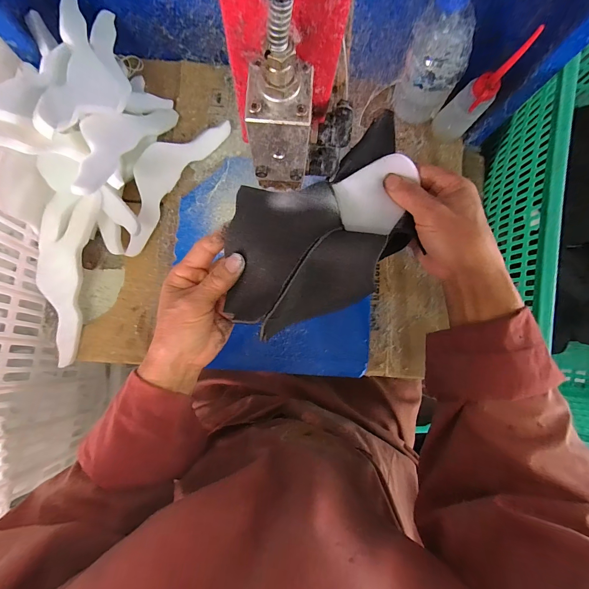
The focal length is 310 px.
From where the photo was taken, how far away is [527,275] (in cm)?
40.4

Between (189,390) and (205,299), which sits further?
(189,390)

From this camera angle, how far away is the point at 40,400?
0.476m

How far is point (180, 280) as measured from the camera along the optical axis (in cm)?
28.8

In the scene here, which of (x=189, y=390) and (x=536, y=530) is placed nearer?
(x=536, y=530)

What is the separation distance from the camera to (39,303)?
1.515 ft

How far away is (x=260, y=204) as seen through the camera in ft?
0.944

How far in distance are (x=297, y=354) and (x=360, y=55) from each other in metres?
0.466

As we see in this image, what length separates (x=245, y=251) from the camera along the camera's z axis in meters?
0.287

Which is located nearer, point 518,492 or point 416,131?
point 518,492

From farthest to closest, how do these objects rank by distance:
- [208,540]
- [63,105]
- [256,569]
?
[63,105], [208,540], [256,569]

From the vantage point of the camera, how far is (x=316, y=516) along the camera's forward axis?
0.230 meters

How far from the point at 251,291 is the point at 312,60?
0.175m

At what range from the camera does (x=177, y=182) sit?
464mm

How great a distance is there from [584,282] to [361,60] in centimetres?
53.3

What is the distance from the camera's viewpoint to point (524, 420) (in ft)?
0.832

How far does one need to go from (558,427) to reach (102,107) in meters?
0.575

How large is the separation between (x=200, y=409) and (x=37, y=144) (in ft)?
1.338

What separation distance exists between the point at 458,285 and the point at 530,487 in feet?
0.564

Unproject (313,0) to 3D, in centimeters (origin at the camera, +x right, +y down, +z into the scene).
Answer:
(0.8, -12.7, 13.2)

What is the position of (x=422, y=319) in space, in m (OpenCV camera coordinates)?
(0.198, 0.039, 0.474)

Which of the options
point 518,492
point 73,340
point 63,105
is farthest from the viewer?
point 73,340

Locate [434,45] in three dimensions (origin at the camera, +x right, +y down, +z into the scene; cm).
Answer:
(17.8, -31.8, 39.1)
